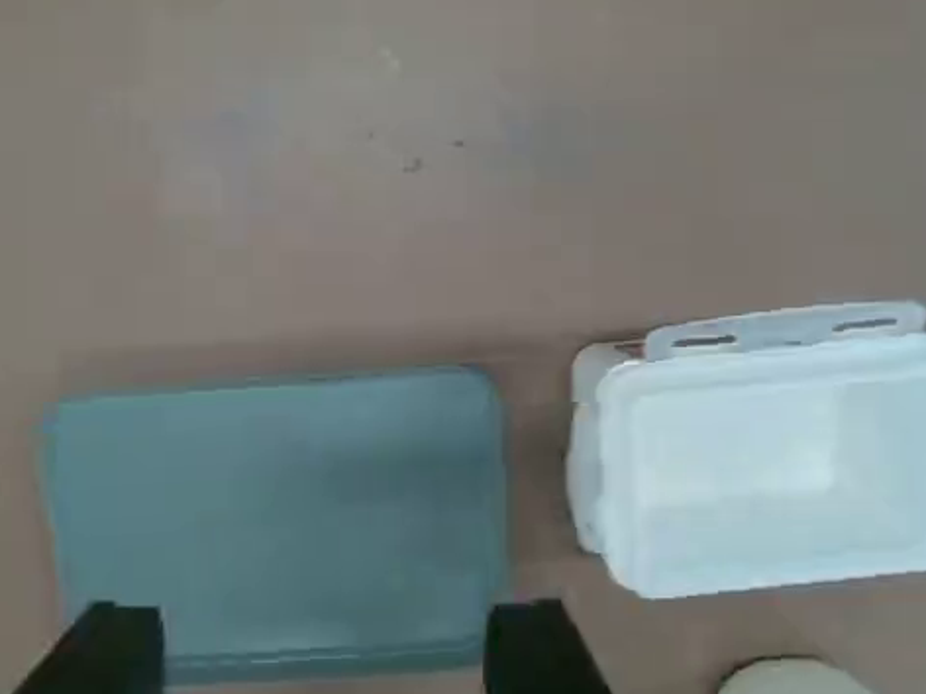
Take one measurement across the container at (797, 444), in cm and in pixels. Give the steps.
True span ≈ 17.6 cm
Edge pixels: (768, 314), (797, 583)
Span in pixels = √((797 − 768)² + (583 − 314)²) = 271 px
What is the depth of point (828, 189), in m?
0.54
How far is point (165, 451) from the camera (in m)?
0.58
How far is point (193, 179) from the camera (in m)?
0.55
